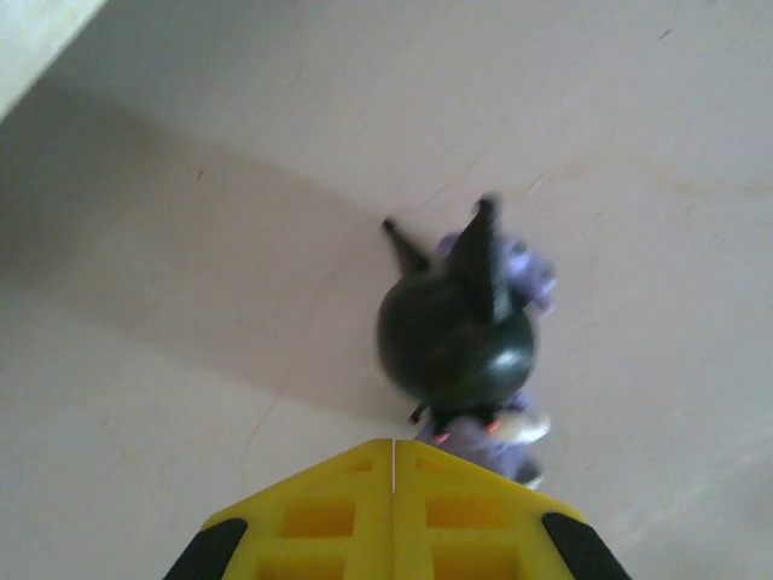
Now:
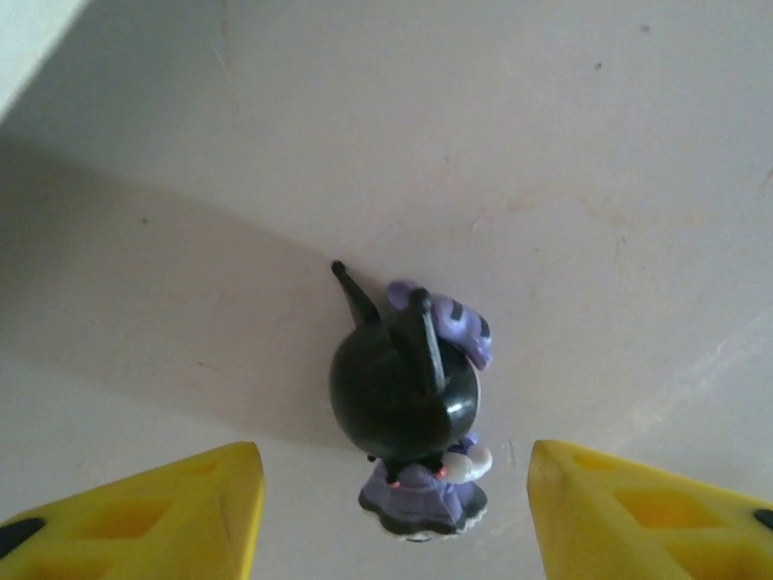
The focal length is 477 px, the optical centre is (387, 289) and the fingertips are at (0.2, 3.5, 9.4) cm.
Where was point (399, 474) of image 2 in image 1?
[447, 426]
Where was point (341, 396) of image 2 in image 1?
[387, 342]
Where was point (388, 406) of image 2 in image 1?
[439, 344]
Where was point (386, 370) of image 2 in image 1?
[437, 307]
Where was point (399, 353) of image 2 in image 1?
[453, 287]
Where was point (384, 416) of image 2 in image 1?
[435, 353]
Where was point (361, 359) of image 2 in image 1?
[411, 300]
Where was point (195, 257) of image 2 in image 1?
[244, 212]
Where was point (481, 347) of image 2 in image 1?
[543, 288]
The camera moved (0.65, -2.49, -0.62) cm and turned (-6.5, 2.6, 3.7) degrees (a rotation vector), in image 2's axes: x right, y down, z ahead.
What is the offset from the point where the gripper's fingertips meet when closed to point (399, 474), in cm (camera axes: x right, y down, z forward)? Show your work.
In image 1: (447, 426)
Lens distortion: small
Corrected for the turn = (447, 426) rotated by (6.5, -2.6, -3.7) degrees = (431, 365)
Shift in y = 365 - 474 = -109 px
Pixels from centre = 365 - 289 = 76 px
Depth = (focal length × move down - pixels from centre × move ahead) / shift = (477 × (-2.49) - 76 × (-0.62)) / (-109) = (-1187.73 - (-47.12)) / (-109) = -1140.61 / (-109) = 10.5 cm
Right of the camera = (x - centre x) × depth / focal length = (399 - 387) × 10.5 / 477 = 0.3 cm
Down from the camera = (y - centre y) × depth / focal length = (474 - 289) × 10.5 / 477 = 4.1 cm
Offset = (right, down, depth) - fingertips = (0.3, 4.1, 10.5) - (0.2, 3.5, 9.4) = (0.1, 0.6, 1.1) cm
Between the fingers? maybe
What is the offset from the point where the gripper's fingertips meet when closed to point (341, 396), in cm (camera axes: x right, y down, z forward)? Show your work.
In image 1: (387, 342)
Lens distortion: small
Corrected for the turn = (387, 342) rotated by (6.5, -2.6, -3.7) degrees = (367, 288)
Shift in y = 288 - 396 = -108 px
Pixels from centre = 288 - 289 = -1 px
Depth = (focal length × move down - pixels from centre × move ahead) / shift = (477 × (-2.49) - (-1) × (-0.62)) / (-108) = (-1187.73 - 0.62) / (-108) = -1188.35 / (-108) = 11.0 cm
Right of the camera = (x - centre x) × depth / focal length = (341 - 387) × 11.0 / 477 = -1.1 cm
Down from the camera = (y - centre y) × depth / focal length = (396 - 289) × 11.0 / 477 = 2.5 cm
Offset = (right, down, depth) - fingertips = (-1.1, 2.5, 11.0) - (0.2, 3.5, 9.4) = (-1.3, -1.0, 1.6) cm
Between the fingers? no
